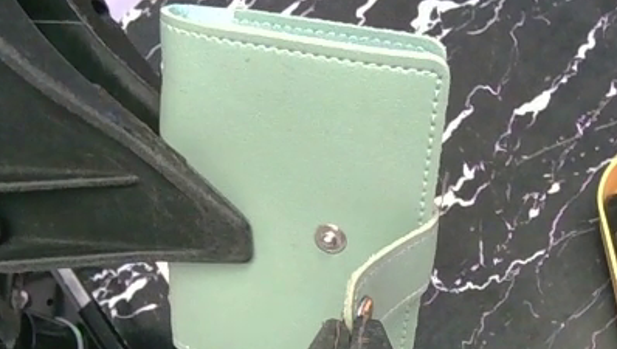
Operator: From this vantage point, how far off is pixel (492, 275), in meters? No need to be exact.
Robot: Somewhere near 0.44 meters.
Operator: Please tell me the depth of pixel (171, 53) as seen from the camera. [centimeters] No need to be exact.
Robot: About 18 centimeters.
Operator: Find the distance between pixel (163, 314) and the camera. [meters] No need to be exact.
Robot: Roughly 0.53 meters from the viewpoint.
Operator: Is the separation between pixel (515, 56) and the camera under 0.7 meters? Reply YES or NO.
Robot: YES
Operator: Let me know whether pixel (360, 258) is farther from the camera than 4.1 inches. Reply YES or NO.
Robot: YES
